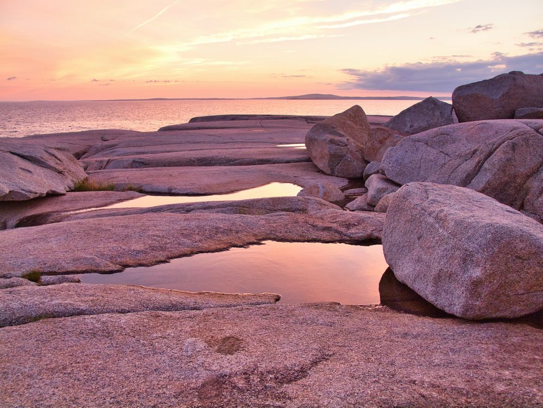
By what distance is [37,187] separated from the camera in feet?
33.5

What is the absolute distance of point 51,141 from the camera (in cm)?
2553

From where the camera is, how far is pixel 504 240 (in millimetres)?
4043

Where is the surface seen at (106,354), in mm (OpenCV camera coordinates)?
(-1286, 1167, 3410)

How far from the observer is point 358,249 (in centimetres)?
678

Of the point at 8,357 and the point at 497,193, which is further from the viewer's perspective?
the point at 497,193

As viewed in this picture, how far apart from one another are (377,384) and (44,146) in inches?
500

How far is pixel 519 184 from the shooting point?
26.0 ft

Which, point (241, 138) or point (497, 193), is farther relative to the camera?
point (241, 138)

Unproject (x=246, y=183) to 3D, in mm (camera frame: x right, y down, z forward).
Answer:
(-717, -607, 12734)

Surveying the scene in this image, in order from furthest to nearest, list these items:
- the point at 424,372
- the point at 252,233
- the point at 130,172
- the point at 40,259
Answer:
the point at 130,172 > the point at 252,233 > the point at 40,259 > the point at 424,372

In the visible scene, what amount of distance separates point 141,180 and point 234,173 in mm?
2841

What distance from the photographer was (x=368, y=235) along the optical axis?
7133mm

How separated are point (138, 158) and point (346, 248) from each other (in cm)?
1294

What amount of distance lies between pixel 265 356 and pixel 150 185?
32.1 ft

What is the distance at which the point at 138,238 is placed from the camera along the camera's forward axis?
6.72 m

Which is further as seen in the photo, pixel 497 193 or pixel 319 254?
pixel 497 193

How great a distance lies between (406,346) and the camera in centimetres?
357

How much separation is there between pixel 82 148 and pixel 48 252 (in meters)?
19.8

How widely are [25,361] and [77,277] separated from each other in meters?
2.28

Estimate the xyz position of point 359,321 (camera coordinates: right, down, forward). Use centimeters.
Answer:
(84, 112, 418)

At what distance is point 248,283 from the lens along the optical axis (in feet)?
18.0

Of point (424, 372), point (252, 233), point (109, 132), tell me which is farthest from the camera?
point (109, 132)
